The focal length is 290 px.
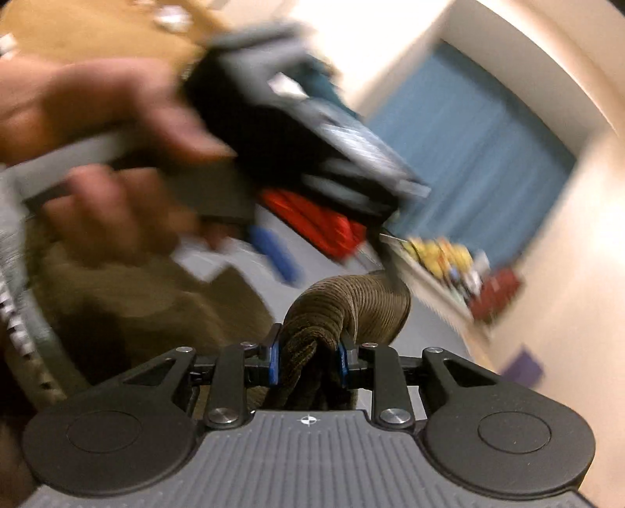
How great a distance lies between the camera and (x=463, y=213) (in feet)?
7.23

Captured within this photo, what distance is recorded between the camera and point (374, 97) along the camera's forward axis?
178.3 cm

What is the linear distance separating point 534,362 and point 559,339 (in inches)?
11.20

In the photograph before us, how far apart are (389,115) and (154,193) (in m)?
2.49

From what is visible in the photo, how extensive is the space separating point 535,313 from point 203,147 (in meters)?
2.11

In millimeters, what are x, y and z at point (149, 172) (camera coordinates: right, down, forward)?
(-76, -42, 115)

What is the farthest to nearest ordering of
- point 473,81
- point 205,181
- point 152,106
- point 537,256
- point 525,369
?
point 473,81 → point 537,256 → point 525,369 → point 205,181 → point 152,106

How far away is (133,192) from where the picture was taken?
11.3 centimetres

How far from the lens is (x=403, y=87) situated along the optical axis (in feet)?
6.84

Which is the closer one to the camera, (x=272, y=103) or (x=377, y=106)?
(x=272, y=103)

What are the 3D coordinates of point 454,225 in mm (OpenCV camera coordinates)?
(1170, -328, 2233)

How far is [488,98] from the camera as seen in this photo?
1951 mm

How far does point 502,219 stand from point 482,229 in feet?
0.72

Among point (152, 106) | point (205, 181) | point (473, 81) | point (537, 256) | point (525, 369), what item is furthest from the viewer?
point (473, 81)

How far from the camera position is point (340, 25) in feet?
4.63

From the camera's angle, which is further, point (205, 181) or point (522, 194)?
point (522, 194)

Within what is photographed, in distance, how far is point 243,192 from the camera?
0.14m

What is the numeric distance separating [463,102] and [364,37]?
1143mm

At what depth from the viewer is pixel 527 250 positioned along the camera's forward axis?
2118 millimetres

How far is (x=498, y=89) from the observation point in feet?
6.26

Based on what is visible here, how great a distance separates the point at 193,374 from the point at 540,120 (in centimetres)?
310.2

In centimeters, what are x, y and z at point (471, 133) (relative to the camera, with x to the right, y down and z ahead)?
(134.2, -112.3, 205.4)

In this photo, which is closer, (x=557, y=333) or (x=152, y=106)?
(x=152, y=106)
